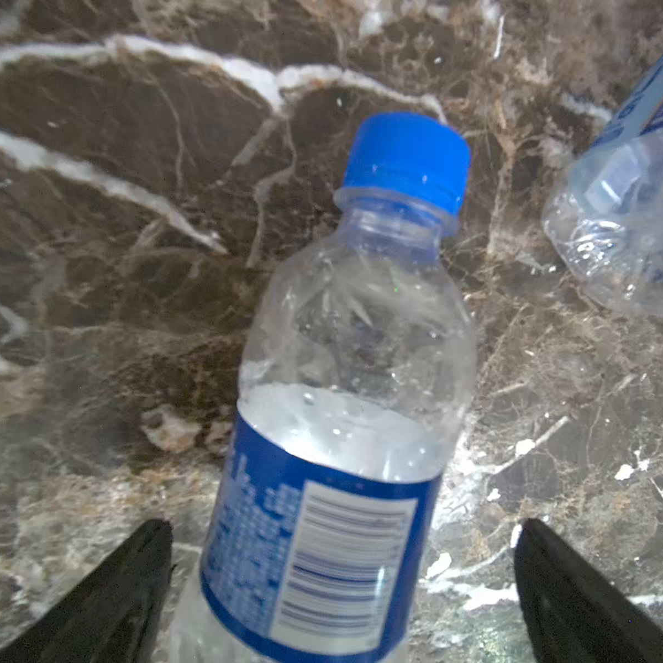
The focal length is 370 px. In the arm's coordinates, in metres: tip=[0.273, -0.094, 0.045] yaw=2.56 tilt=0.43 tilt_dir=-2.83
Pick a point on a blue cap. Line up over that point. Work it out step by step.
Blue cap: pixel (411, 157)
Where the gripper would land: (339, 546)
Error right in the image ~ 0.016 m
Error up in the image ~ 0.088 m
Image right, in the arm's axes = (cos(yaw), sin(yaw)) = (cos(2.56), sin(2.56)) = (-0.836, 0.549)
Image up, in the arm's axes = (-sin(yaw), cos(yaw)) = (-0.549, -0.836)
Move = error right * image right + error up * image up = 0.016 * (-0.836, 0.549) + 0.088 * (-0.549, -0.836) = (-0.062, -0.065) m
Target = tip + move = (0.273, -0.094) + (-0.062, -0.065) = (0.211, -0.159) m
Length of the move = sqrt((-0.062)**2 + (-0.065)**2) = 0.090 m
Lined up already (within 0.02 m)? 0.090 >= 0.02, so no
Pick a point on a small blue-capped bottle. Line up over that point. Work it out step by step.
Small blue-capped bottle: pixel (311, 523)
Where the gripper would land: (339, 546)
Error right in the image ~ -0.010 m
Error up in the image ~ 0.017 m
Image right, in the arm's axes = (cos(yaw), sin(yaw)) = (cos(2.56), sin(2.56)) = (-0.836, 0.549)
Image up, in the arm's axes = (-sin(yaw), cos(yaw)) = (-0.549, -0.836)
Move = error right * image right + error up * image up = -0.010 * (-0.836, 0.549) + 0.017 * (-0.549, -0.836) = (-0.001, -0.020) m
Target = tip + move = (0.273, -0.094) + (-0.001, -0.020) = (0.272, -0.114) m
Length of the move = sqrt((-0.001)**2 + (-0.020)**2) = 0.02002 m
Lined up already (within 0.02 m)? 0.02002 >= 0.02, so no
